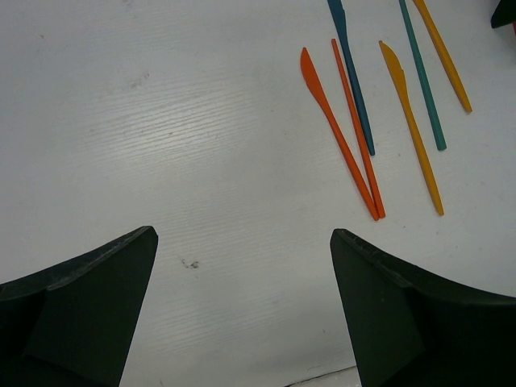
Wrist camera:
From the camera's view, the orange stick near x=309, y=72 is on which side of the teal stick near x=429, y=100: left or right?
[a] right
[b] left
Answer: b
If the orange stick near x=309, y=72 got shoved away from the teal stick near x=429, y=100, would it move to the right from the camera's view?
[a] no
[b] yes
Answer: a
